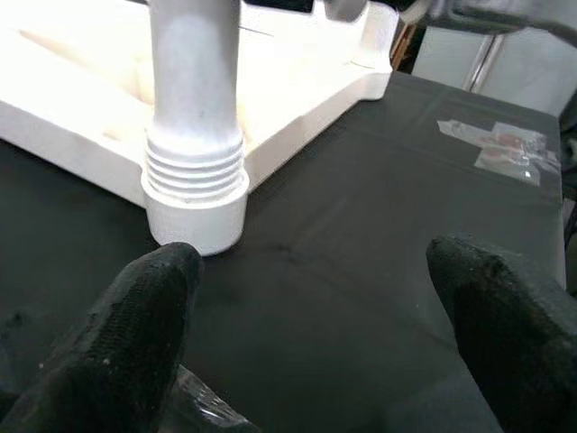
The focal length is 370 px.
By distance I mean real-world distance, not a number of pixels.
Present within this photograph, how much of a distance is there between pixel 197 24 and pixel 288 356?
158 mm

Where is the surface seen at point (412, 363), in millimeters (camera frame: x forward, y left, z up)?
(182, -61, -74)

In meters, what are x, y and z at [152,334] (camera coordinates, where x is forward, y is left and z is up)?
(0.068, 0.026, -0.022)

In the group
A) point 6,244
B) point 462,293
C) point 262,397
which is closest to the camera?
point 462,293

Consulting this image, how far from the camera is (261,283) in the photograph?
213 millimetres

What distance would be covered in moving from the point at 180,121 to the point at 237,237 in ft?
0.277

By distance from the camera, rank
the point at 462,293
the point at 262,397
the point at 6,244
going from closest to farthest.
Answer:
the point at 462,293, the point at 262,397, the point at 6,244

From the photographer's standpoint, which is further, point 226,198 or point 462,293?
point 226,198

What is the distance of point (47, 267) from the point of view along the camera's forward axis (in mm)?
209

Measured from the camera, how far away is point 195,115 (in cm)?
17.8

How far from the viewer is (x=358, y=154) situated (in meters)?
0.352

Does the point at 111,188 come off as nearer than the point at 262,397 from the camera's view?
No

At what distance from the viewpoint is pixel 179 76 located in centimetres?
16.7

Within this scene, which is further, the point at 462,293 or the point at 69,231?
the point at 69,231

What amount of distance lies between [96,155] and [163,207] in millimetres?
80

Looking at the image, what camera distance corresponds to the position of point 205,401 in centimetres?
15.9

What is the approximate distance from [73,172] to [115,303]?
23.7cm

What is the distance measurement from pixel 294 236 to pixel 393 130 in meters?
0.225

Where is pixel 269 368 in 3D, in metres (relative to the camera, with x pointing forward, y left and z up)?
(0.174, 0.011, -0.073)

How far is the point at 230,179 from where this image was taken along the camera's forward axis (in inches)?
8.02

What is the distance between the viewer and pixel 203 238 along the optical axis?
21.1cm

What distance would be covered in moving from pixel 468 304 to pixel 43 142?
0.955ft

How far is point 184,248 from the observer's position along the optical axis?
0.096 metres
